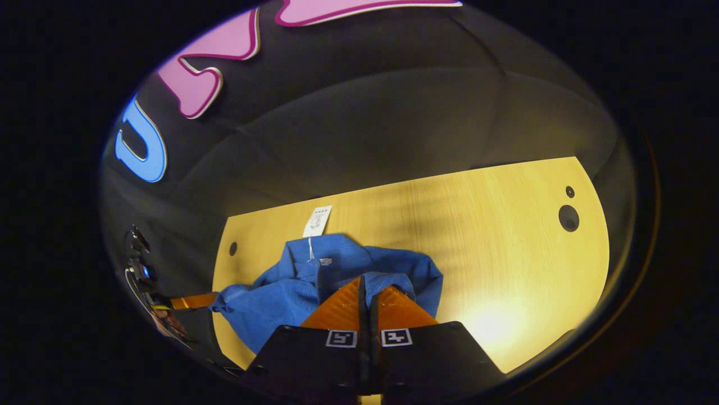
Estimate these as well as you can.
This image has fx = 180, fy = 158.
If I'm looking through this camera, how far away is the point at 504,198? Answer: 0.237 meters
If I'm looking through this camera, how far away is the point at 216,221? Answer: 0.494 meters
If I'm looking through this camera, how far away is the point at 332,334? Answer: 0.061 meters
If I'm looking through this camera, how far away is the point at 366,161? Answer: 0.272 meters
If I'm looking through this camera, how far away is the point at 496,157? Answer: 0.242 meters
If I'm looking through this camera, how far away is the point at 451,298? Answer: 0.198 meters
